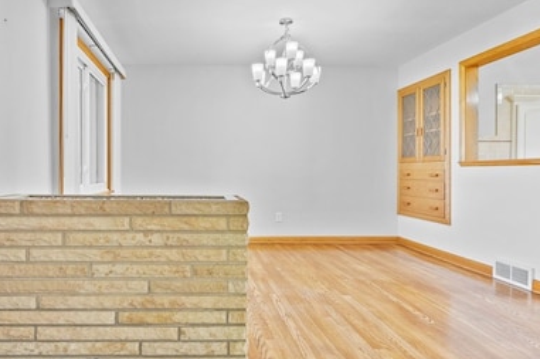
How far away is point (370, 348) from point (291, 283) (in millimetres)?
1563

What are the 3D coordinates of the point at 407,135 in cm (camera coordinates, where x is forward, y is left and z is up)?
(663, -184, 61)

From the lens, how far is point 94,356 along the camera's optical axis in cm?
202

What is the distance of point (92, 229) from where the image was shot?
2.02 metres

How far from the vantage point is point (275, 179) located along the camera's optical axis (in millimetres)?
6598

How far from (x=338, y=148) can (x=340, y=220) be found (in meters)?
1.03

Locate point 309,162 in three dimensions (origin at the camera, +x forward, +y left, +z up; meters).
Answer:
(6.67, -0.54, 0.25)

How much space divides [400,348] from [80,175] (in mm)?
2680

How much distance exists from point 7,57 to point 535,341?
3.47 metres

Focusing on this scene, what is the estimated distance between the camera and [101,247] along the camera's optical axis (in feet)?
6.67

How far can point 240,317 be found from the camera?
6.93 feet

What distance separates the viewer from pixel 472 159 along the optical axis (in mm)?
5348

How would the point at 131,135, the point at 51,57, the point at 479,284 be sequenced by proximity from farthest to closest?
the point at 131,135, the point at 479,284, the point at 51,57

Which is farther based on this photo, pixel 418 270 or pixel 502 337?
pixel 418 270

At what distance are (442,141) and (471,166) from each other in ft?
1.91

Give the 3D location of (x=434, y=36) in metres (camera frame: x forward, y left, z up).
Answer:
(5.32, -1.77, 1.57)

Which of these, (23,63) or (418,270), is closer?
(23,63)

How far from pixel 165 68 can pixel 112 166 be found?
1.75 metres

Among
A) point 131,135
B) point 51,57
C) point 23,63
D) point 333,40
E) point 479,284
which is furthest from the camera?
point 131,135

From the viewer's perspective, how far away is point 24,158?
8.31ft

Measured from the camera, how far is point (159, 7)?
13.1 feet

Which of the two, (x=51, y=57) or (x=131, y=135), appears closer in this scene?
(x=51, y=57)

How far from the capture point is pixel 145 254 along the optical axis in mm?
2063
